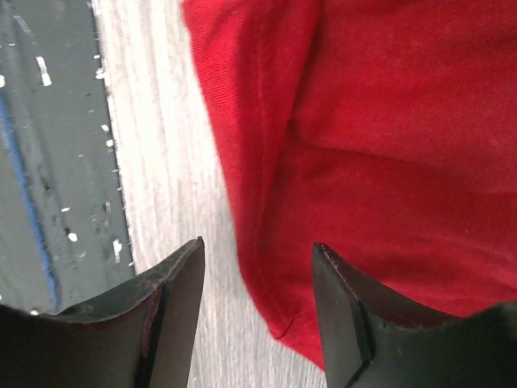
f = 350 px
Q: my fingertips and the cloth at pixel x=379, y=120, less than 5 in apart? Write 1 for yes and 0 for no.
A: 1
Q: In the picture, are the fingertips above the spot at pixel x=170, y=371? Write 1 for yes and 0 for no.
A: 1
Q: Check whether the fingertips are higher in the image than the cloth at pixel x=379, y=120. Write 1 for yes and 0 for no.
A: 0
